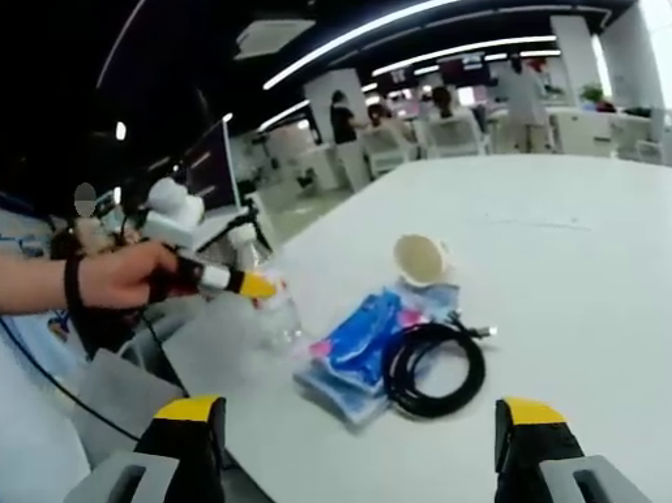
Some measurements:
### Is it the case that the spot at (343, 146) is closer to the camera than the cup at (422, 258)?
no

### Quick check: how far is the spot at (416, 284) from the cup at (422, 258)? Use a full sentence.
The estimated distance from the cup at (422, 258) to the spot at (416, 284) is 4 centimeters.

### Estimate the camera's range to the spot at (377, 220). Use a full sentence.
The depth of the spot at (377, 220) is 69 centimeters.

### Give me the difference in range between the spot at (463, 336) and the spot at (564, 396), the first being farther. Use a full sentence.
The spot at (463, 336) is farther from the camera than the spot at (564, 396) by 10 centimeters.

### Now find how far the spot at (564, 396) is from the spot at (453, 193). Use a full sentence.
As the crow flies, the spot at (453, 193) to the spot at (564, 396) is 61 centimeters.

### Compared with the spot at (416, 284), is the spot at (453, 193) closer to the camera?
no

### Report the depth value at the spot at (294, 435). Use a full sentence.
Seen from the camera, the spot at (294, 435) lies at a depth of 25 centimeters.

